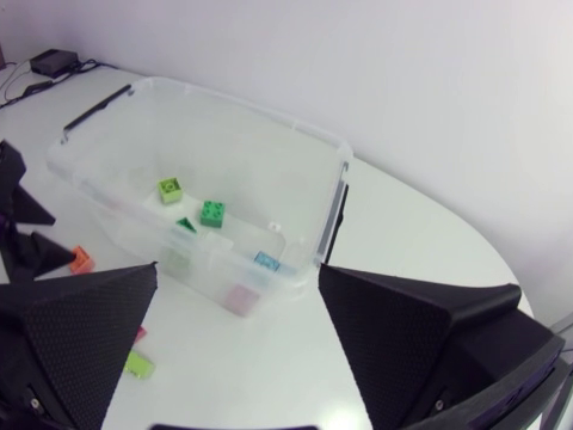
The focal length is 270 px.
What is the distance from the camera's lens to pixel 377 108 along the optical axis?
0.493 meters

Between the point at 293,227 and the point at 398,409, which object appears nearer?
the point at 398,409

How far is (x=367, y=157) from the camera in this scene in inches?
22.89

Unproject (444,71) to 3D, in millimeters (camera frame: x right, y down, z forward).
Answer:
(299, -248, 380)

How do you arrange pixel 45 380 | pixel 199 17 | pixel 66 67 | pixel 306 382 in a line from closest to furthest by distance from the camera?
pixel 45 380
pixel 306 382
pixel 199 17
pixel 66 67

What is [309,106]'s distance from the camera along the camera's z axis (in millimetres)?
550

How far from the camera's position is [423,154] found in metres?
0.518

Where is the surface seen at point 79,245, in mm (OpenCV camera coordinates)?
(-295, 49, 307)

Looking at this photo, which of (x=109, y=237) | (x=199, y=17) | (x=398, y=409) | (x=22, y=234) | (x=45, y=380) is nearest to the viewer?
(x=45, y=380)

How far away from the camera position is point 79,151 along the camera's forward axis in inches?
8.96

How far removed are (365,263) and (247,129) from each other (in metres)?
0.267

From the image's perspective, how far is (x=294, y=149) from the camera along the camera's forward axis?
0.996 feet

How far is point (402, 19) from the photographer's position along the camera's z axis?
34.7cm

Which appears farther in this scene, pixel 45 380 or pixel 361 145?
pixel 361 145

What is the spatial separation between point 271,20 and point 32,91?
2.498ft

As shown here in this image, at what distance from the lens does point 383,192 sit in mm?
525

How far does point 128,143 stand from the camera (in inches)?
11.95

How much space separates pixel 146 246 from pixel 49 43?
1.176m

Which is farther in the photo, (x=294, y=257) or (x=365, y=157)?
(x=365, y=157)

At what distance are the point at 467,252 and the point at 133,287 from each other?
1.985ft

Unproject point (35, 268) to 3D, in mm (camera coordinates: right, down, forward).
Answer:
(-220, 53, 161)

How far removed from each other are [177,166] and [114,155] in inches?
4.13

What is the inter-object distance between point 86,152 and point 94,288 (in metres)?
0.270
